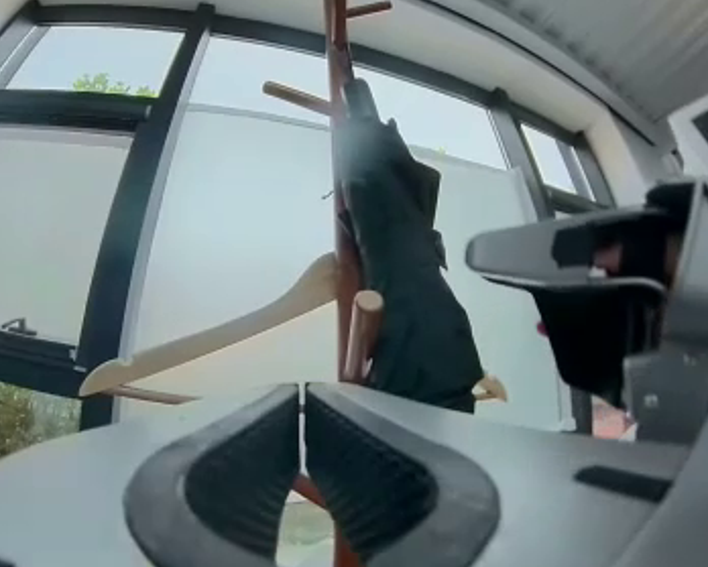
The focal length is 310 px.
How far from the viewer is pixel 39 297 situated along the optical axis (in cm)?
63.2

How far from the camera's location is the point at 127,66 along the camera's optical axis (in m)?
0.85

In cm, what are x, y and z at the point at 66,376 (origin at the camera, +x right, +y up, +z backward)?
(-66.3, -25.9, -53.9)

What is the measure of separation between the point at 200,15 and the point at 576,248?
153.7 centimetres

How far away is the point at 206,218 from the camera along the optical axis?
0.84 metres

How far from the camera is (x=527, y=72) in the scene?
1.41 metres

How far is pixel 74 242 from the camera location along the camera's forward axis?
694 millimetres

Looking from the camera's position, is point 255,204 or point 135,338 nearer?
point 135,338

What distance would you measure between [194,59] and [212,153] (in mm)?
416

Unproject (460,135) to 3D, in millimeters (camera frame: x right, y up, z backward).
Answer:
(564, 727, -1429)

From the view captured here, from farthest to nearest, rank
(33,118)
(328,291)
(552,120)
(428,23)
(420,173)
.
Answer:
(552,120) → (428,23) → (33,118) → (328,291) → (420,173)

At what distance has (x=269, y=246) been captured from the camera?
0.90 meters

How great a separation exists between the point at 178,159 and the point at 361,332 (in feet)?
3.12

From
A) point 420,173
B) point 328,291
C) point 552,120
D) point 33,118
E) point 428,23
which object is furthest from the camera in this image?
point 552,120

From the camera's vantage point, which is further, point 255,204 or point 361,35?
point 361,35

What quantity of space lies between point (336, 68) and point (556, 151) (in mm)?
2158

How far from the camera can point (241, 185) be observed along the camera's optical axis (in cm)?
90.2

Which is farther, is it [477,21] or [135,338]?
[477,21]

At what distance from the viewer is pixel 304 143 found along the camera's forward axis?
3.372ft

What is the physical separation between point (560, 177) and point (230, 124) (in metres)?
1.97

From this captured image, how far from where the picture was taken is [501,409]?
1.11 m

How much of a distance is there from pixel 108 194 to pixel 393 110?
4.057 ft

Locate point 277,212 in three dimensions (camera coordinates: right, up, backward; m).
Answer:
(-0.240, 0.225, -0.933)
